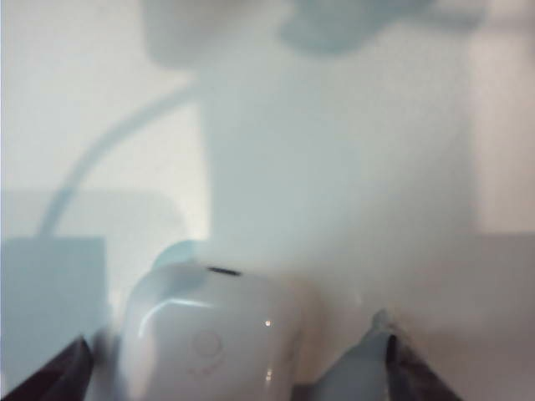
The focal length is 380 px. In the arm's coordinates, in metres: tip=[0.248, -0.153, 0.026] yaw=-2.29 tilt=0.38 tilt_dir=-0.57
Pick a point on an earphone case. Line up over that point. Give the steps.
Earphone case: pixel (210, 335)
Where the gripper would land: (237, 353)
Gap right in the image ≈ -0.005 m
Gap up in the image ≈ 0.010 m
Image right, in the arm's axes = (cos(yaw), sin(yaw)) = (cos(-2.29), sin(-2.29)) = (-0.659, -0.752)
Image up, in the arm's axes = (-sin(yaw), cos(yaw)) = (0.752, -0.659)
Move = gap right * image right + gap up * image up = -0.005 * (-0.659, -0.752) + 0.010 * (0.752, -0.659) = (0.011, -0.003) m
Goal = tip + move = (0.248, -0.153) + (0.011, -0.003) = (0.259, -0.156) m
Distance to move = sqrt(0.011^2 + (-0.003)^2) = 0.011 m
Lined up before moving (within 0.02 m)? 0.011 < 0.02, so yes
